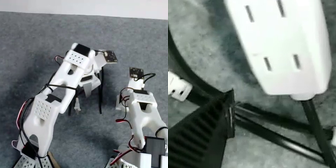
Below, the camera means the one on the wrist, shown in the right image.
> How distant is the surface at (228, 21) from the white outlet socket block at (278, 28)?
3.0 cm
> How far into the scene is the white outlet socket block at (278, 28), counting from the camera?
10.7 cm
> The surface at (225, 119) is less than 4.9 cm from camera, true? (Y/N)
N
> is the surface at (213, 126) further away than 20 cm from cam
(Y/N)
N
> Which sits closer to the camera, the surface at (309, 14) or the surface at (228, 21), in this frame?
The surface at (309, 14)
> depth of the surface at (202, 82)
14.1 cm
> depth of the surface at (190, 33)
13.3 cm
